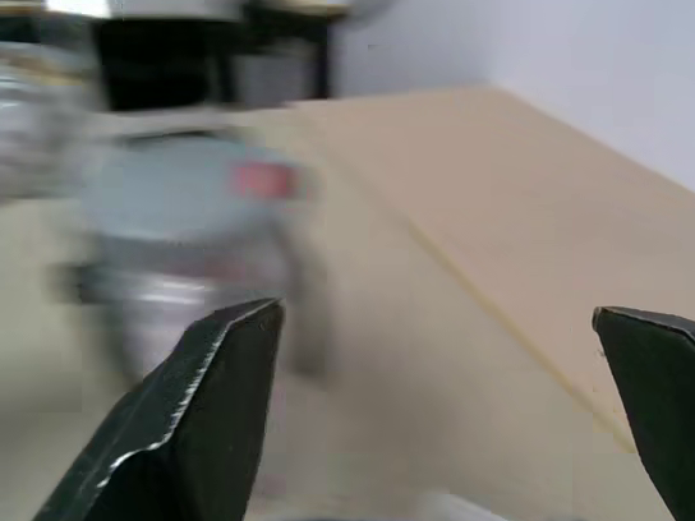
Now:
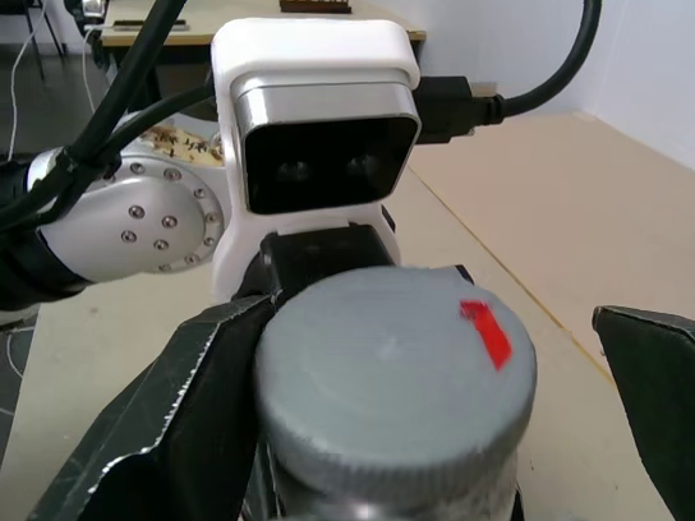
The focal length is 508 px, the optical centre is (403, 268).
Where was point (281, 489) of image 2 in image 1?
moved
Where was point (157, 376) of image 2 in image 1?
on the gripper
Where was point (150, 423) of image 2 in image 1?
on the gripper
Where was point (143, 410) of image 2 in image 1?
on the gripper
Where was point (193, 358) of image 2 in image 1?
on the gripper
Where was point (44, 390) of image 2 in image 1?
out of view
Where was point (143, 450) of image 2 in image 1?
on the gripper
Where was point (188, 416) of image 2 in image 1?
on the gripper
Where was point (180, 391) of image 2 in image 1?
on the gripper
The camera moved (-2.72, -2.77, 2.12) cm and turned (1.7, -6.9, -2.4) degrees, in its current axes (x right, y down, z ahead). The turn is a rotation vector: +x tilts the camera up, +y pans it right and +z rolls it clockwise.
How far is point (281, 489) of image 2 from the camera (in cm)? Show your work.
Same point in image 1: it moved, so can't triangulate
Depth: about 8.2 cm
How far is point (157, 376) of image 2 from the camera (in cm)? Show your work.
Same point in image 1: it moves with the camera, so can't triangulate
Depth: about 6.5 cm
